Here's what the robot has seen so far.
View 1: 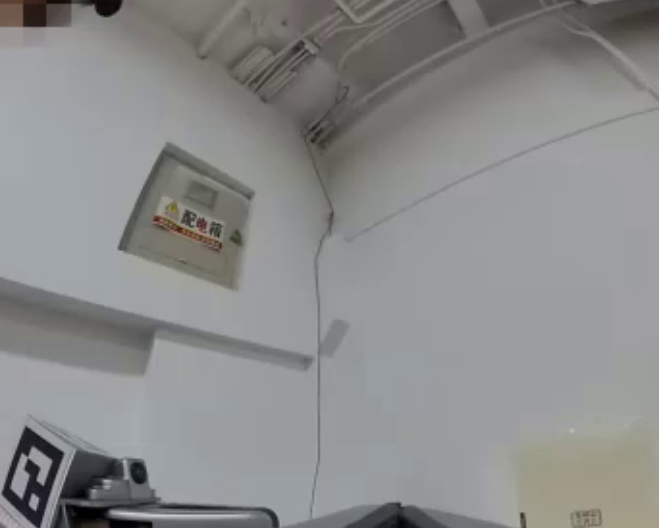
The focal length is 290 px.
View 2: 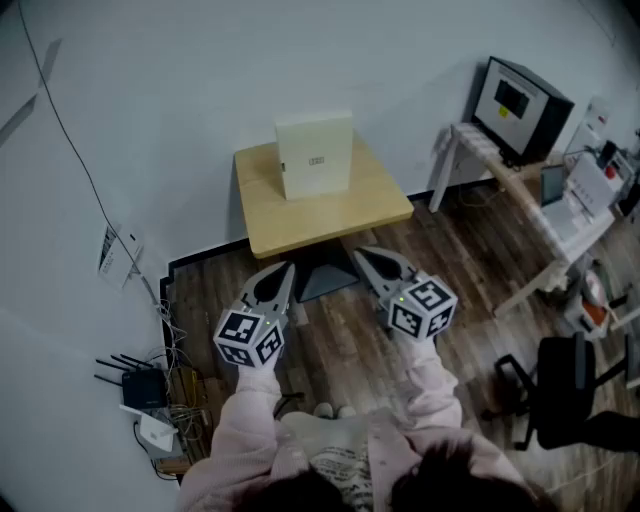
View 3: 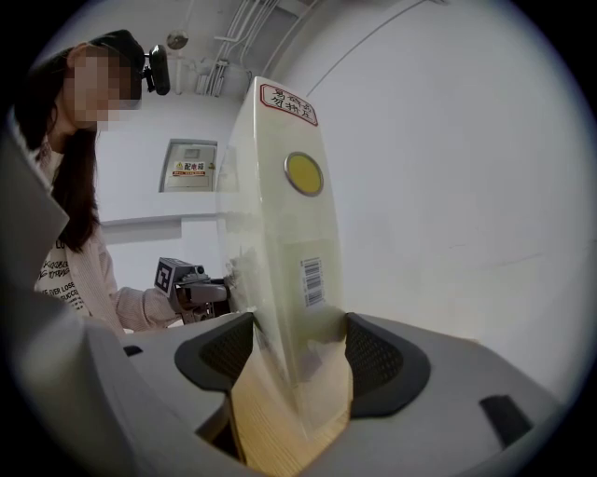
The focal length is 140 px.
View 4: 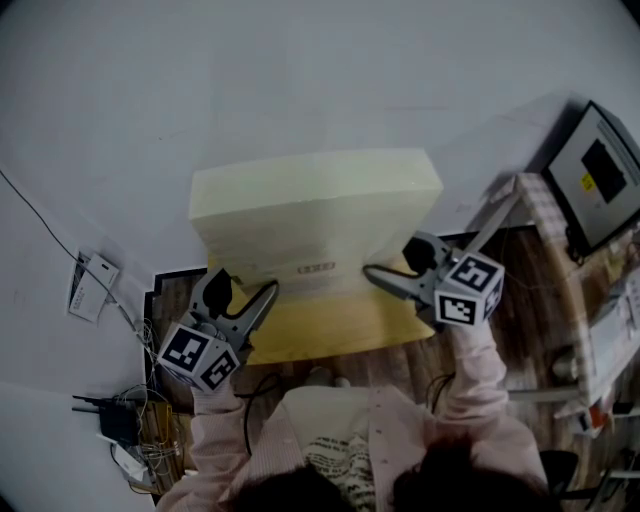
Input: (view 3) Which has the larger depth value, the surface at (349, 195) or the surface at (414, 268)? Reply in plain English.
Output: Farther: the surface at (349, 195)
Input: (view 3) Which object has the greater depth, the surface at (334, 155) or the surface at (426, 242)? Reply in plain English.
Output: The surface at (334, 155) is deeper.
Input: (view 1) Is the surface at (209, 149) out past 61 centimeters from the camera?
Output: Yes.
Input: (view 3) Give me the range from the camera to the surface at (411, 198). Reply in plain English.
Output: The surface at (411, 198) sits about 37.2 centimeters away.
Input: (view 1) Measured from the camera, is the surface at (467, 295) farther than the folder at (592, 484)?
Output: Yes.
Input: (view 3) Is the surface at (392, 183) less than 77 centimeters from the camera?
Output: Yes.
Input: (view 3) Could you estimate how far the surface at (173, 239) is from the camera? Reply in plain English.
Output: Depth: 86.1 centimeters.
